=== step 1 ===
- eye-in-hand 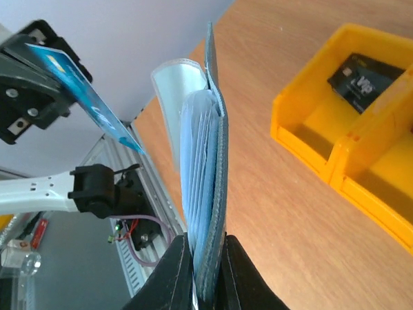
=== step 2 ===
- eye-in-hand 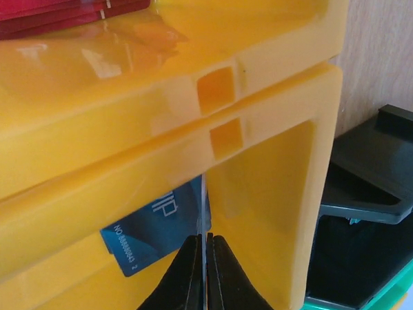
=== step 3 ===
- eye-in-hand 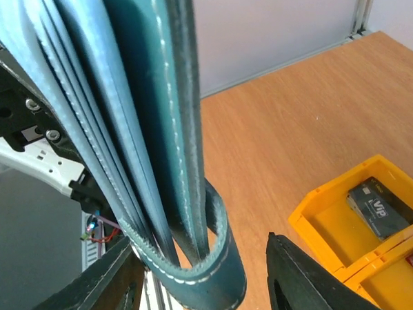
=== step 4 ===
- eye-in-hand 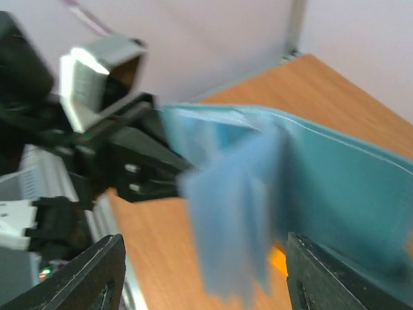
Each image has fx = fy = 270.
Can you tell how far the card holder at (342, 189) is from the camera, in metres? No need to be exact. ~0.12 metres
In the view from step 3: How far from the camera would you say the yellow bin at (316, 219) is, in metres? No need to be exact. ~0.47 metres
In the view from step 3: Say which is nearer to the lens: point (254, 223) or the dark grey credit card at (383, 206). The dark grey credit card at (383, 206)
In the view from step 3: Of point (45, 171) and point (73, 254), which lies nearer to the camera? Point (45, 171)
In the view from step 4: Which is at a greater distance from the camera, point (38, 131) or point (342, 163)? Point (38, 131)
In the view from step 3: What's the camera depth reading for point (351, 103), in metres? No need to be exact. ~0.61 metres
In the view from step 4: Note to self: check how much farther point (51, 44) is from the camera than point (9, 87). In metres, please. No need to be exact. ~0.33 metres
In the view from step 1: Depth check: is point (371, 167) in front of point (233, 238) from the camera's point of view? No
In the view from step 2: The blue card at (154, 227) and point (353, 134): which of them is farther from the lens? Point (353, 134)
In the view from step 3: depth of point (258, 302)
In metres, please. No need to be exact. ~0.42 metres
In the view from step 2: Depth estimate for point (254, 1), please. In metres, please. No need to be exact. ~0.06 metres
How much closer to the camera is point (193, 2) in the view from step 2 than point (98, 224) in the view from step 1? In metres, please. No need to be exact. 0.58 metres
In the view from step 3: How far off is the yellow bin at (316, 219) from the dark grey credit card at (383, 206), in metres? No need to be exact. ~0.11 metres
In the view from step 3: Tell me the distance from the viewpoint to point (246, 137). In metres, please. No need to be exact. ~0.62 metres
